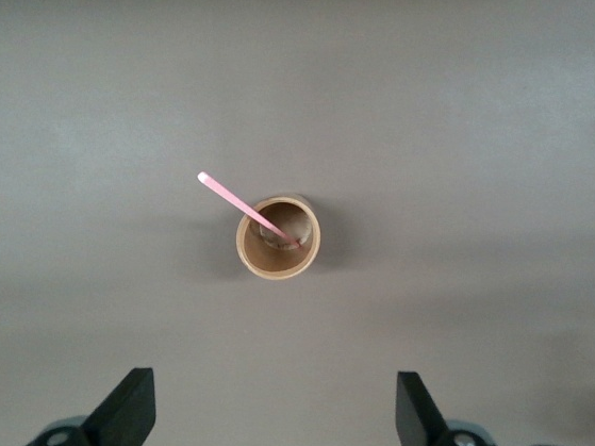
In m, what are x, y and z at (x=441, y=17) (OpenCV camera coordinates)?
(0.172, -0.246, 0.489)

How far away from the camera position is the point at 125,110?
0.513 m

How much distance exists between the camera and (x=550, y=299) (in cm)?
52.8

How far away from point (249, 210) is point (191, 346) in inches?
10.33

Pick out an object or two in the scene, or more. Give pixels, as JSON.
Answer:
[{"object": "chopstick", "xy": [231, 196]}, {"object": "tan cup", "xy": [279, 242]}]

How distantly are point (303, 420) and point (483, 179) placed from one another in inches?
15.74

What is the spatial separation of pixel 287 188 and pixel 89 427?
0.421 meters

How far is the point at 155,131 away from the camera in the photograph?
0.515m

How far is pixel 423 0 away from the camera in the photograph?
48.7 cm

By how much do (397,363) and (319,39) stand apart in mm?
425

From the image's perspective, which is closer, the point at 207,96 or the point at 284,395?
the point at 207,96

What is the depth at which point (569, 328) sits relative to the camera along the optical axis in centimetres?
53.2

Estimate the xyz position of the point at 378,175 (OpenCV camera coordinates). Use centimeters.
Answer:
(10.1, -6.0, 51.5)

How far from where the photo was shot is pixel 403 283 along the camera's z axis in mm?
531

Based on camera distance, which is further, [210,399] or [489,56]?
[210,399]

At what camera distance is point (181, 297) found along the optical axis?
541 millimetres

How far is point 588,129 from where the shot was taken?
500 millimetres
